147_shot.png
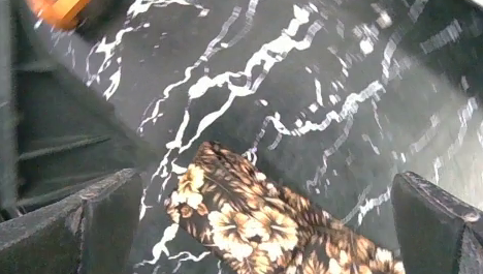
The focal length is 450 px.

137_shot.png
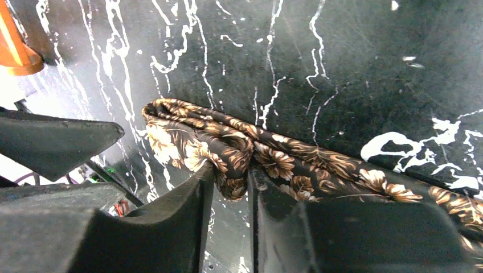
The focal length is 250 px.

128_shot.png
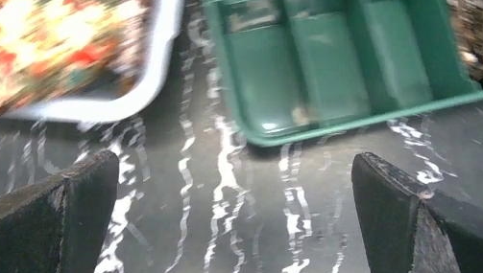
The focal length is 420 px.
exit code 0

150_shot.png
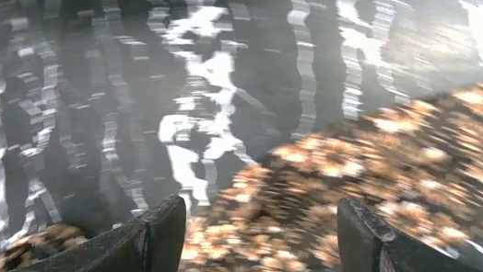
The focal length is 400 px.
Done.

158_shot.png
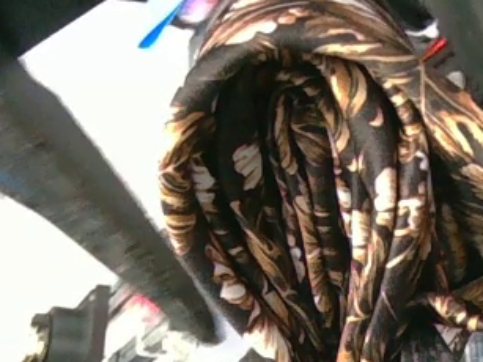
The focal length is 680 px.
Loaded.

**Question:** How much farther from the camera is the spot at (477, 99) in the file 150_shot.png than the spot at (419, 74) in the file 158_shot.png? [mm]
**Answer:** 100 mm.

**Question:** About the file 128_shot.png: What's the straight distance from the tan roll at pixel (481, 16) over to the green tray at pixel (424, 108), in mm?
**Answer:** Roughly 108 mm.

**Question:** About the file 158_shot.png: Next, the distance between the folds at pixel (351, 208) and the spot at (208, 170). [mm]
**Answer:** Roughly 22 mm.

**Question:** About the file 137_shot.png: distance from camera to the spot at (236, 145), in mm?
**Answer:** Roughly 132 mm.

